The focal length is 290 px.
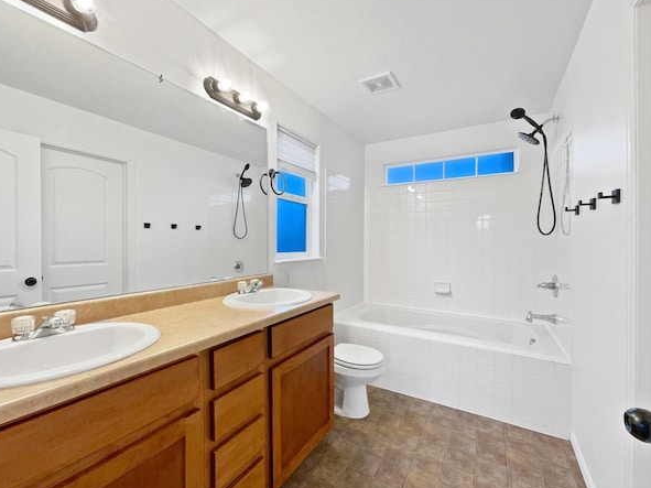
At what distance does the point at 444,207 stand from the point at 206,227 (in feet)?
8.41

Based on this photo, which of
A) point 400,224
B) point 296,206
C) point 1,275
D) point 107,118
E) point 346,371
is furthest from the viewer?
point 400,224

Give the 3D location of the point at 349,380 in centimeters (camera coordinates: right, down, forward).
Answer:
(17, 97, 202)

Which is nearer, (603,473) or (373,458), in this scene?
(603,473)

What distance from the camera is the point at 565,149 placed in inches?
83.7

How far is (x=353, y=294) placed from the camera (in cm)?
337

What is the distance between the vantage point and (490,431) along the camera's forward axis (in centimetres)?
195

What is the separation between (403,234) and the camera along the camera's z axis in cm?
345

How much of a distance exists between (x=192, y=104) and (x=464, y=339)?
2526 millimetres

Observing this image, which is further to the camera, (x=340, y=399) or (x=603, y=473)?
(x=340, y=399)

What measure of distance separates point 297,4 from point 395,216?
2387mm

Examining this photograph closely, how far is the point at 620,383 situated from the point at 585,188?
40.5 inches

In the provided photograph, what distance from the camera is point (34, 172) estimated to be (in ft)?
3.36

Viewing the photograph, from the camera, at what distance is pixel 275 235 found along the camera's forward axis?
221 cm

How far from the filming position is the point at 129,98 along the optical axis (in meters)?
1.34

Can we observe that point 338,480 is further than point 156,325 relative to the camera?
Yes

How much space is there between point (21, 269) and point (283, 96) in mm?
1945

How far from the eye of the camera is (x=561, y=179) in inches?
90.1

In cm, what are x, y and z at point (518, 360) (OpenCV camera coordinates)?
(135, 82, 202)

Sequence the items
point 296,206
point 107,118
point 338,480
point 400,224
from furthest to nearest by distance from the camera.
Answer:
point 400,224 > point 296,206 > point 338,480 > point 107,118

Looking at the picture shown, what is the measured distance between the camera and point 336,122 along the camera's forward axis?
298cm

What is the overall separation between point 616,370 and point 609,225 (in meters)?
0.59

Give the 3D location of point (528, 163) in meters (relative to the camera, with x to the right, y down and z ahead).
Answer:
(1.97, -0.78, 2.85)
